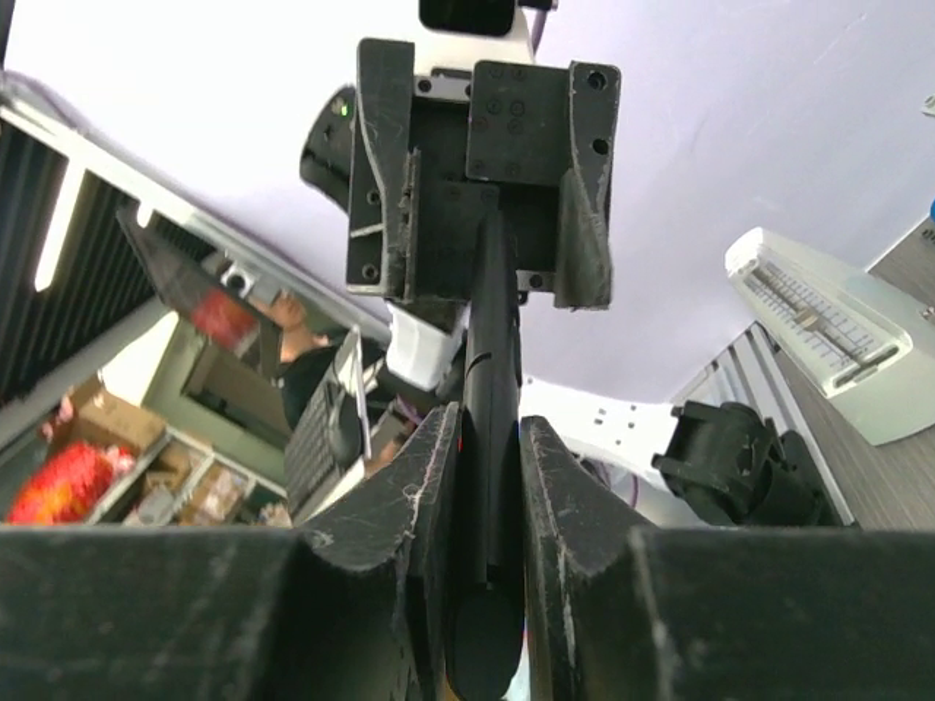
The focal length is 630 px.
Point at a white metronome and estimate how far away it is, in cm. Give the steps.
Location: (874, 346)
Endpoints: (803, 372), (889, 285)
Apparent size = sqrt((889 - 803)**2 + (372 - 285)**2) = 122 px
Real size ~ 9.9 cm
Depth = focal length * real size / apparent size = 630 * 9.9 / 122 = 51.1 cm
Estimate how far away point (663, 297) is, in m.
0.80
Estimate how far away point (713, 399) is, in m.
0.78
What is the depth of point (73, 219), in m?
3.33
